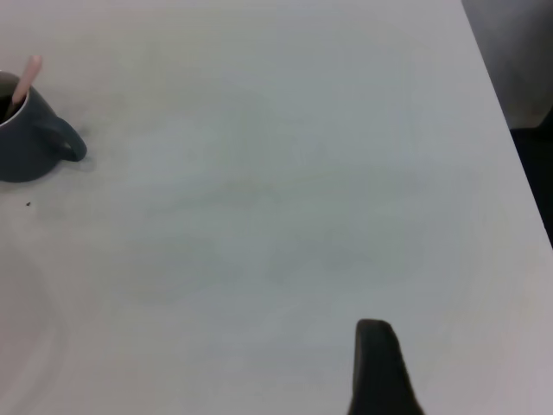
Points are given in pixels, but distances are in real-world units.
Straight-line distance, the point at [460, 130] to the point at [506, 128]: 2.0 in.
Straight-line distance, the point at [314, 350] to the point at [443, 15]: 18.4 in.
Straight-line distance, the point at [319, 398] to the point at [117, 243]: 9.6 in.
Measured from the camera, the point at [460, 130] is 23.1 in away.
The depth at the point at [506, 128] is 23.1 in.
The estimated depth of the point at [117, 243] from the camera is 20.6 in.
Between the point at [443, 15] and the point at [319, 398], the lens is nearest to the point at [319, 398].
